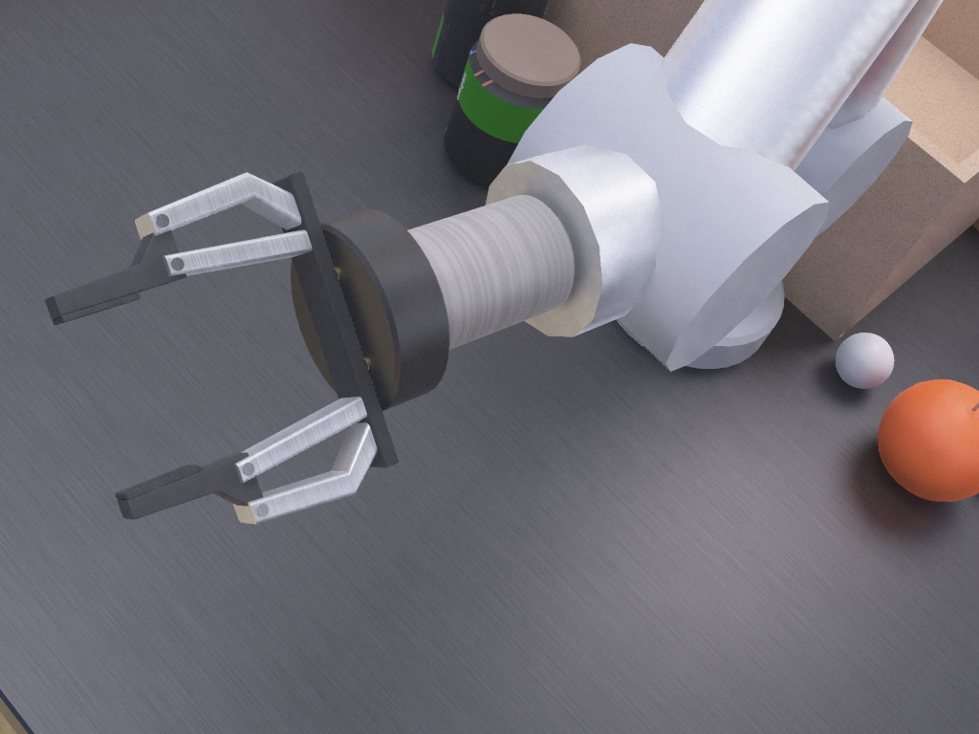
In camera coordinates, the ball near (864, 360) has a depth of 85.1 centimeters.
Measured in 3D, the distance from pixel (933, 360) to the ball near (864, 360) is 9.8 centimeters.
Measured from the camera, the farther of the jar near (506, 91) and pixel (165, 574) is the jar near (506, 91).
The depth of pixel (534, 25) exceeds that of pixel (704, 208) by 36.7 centimeters.
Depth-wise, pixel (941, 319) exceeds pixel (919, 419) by 15.3 centimeters.
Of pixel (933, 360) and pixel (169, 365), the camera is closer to pixel (169, 365).
